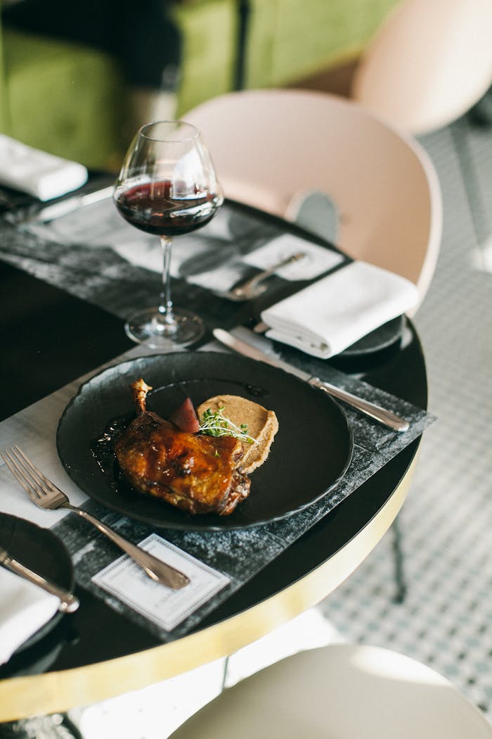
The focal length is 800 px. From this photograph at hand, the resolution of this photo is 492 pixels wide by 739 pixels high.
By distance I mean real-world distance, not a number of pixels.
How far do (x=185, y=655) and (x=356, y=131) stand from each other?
109 centimetres

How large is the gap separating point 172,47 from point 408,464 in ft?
7.28

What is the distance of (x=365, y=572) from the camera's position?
4.54 ft

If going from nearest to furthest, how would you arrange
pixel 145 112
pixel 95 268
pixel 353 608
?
pixel 95 268, pixel 353 608, pixel 145 112

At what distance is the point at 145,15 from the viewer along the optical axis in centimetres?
257

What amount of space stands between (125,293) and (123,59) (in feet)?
6.29

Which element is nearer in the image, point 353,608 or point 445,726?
point 445,726

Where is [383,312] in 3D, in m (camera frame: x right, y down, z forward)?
(0.15, -0.06, 0.85)

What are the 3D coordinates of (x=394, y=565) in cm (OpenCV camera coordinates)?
(26, 34, 138)

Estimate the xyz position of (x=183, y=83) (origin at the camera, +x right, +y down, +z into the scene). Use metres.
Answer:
(-0.22, -0.99, 2.78)

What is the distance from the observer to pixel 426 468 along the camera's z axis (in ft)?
5.34

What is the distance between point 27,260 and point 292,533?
0.54m

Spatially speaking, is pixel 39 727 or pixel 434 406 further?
pixel 434 406

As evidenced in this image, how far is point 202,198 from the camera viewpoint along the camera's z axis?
810 millimetres

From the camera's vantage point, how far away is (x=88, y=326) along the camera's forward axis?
33.8 inches

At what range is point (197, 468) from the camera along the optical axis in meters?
0.59

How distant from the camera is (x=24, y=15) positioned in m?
2.71

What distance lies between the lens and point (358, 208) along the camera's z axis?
4.63 feet

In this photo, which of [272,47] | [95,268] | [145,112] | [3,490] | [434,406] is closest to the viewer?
[3,490]

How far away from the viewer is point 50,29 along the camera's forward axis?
8.62 feet

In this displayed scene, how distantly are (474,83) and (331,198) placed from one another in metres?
0.84

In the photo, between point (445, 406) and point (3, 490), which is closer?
point (3, 490)

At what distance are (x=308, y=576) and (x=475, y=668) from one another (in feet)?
2.61
